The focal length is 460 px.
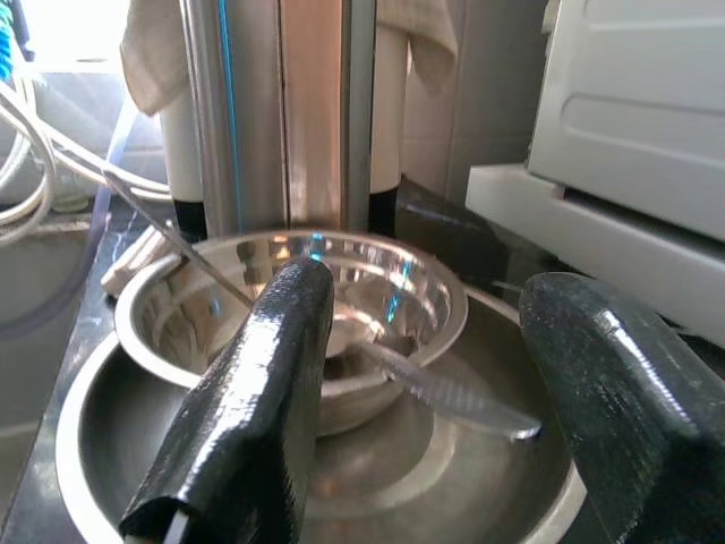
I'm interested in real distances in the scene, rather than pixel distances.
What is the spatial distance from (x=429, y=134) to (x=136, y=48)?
0.372m

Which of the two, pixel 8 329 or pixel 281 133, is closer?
pixel 281 133

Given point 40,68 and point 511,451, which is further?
point 40,68

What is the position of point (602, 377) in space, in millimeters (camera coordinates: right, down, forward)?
(37, 17, 69)

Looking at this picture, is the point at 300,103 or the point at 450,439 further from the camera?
the point at 300,103

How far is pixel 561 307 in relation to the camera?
7.9cm

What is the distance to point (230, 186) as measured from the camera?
27.9 centimetres

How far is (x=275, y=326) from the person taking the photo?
0.221 ft

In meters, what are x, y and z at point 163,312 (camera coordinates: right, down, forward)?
(-0.086, 0.021, 0.195)

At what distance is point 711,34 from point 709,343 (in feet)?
0.682

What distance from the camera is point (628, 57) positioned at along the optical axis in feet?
1.154

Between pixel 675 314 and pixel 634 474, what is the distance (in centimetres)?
33.5

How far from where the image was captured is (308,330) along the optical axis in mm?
71

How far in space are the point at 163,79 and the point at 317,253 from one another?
0.187 metres

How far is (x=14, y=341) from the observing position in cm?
44.5

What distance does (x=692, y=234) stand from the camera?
1.119 feet

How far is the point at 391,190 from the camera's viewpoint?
0.432 metres

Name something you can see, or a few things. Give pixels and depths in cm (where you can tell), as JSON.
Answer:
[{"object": "flat steel knife", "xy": [459, 399]}, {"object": "wider steel plate", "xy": [92, 455], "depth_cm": 14.2}]
